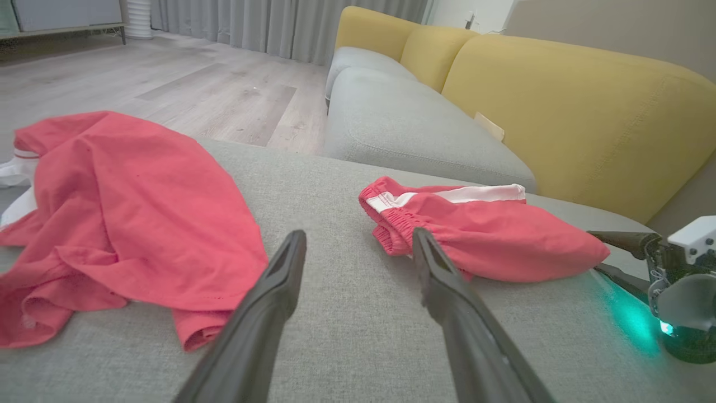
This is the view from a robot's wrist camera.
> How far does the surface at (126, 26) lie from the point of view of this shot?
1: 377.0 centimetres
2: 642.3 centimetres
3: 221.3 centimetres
3
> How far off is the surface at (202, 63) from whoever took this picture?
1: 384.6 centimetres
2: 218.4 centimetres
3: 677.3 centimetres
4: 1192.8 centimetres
2
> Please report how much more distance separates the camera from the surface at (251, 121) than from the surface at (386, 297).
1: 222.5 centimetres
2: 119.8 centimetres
2
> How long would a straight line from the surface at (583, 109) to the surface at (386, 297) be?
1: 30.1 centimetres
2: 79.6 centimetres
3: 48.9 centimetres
2
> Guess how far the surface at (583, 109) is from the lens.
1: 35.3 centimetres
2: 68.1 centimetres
2
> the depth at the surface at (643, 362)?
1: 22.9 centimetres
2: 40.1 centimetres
1
